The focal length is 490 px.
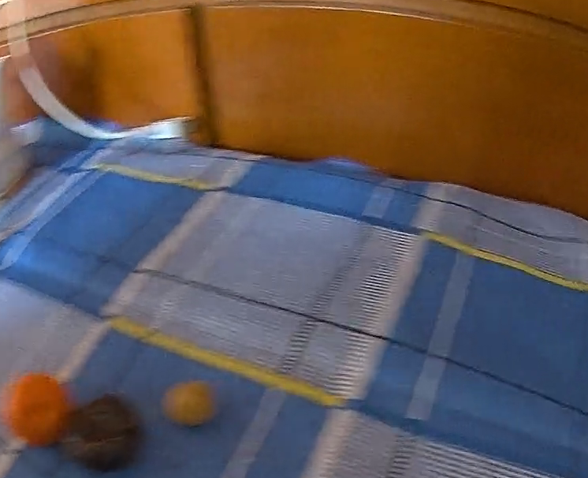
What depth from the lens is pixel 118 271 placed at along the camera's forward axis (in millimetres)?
347

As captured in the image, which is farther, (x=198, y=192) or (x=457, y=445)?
(x=198, y=192)

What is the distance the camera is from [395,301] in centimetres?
30.6

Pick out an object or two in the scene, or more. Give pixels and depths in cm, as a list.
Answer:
- dark fruit (104, 432): 22.3 cm

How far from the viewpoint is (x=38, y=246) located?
0.38m

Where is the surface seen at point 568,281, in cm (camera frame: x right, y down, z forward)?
(19.9, 2.2, 31.3)

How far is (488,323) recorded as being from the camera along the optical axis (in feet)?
0.94

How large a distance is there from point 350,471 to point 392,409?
0.04 meters

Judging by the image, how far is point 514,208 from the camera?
38.1 cm

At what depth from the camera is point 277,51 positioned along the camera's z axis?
1.375 feet

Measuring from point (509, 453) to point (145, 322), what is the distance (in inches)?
9.37

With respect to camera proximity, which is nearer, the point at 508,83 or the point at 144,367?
the point at 144,367

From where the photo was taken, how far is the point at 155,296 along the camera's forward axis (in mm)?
325

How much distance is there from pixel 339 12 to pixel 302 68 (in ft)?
0.21

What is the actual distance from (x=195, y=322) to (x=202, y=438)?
8.3 centimetres

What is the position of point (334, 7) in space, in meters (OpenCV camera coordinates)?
(0.029, -0.197, 0.374)

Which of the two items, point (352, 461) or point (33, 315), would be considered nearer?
point (352, 461)

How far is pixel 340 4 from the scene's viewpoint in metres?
0.37
